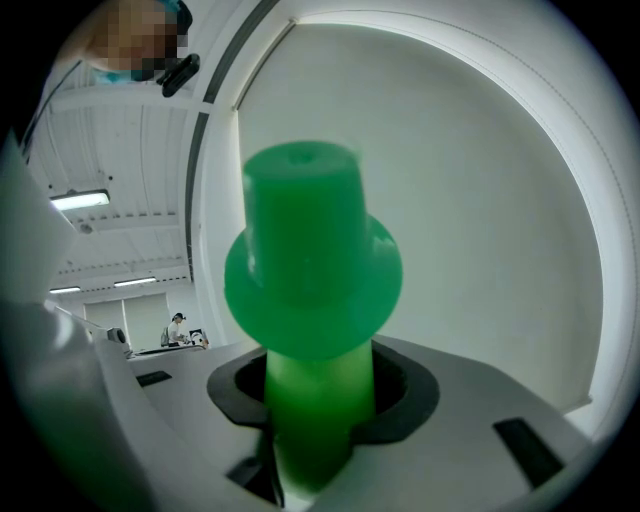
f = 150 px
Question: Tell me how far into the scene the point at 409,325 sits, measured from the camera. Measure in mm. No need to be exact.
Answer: About 215 millimeters

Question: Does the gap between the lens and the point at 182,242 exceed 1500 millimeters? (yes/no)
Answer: Yes

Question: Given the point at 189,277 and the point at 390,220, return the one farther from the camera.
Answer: The point at 189,277

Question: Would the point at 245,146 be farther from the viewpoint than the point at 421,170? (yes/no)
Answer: Yes

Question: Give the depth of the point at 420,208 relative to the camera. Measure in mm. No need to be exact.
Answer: About 189 millimeters

